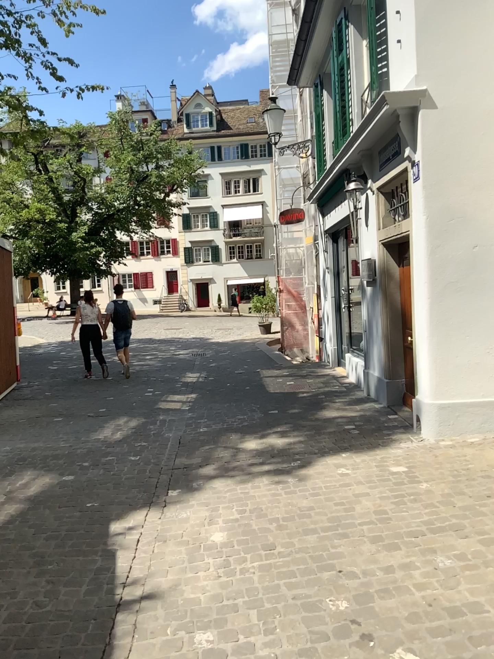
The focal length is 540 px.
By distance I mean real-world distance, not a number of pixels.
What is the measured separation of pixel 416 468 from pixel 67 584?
2.51m

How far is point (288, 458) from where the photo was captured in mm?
4574

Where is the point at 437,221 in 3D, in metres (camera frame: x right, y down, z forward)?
(1.68, -0.94, 4.80)

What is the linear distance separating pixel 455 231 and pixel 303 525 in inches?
116

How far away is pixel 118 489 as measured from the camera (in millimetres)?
4160

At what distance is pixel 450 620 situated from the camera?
2230 mm

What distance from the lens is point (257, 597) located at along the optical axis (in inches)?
99.9

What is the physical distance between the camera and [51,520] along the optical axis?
360 centimetres

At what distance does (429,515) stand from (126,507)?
203 cm

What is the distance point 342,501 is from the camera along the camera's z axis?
3.52 m

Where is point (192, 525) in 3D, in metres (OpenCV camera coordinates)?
(-0.35, 1.25, 3.42)

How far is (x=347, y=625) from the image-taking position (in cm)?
227

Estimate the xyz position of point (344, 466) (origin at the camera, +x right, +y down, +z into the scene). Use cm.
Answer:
(75, 108, 422)

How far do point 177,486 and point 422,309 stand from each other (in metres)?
2.63

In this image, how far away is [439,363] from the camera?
4828mm

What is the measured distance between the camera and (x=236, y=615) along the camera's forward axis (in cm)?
242
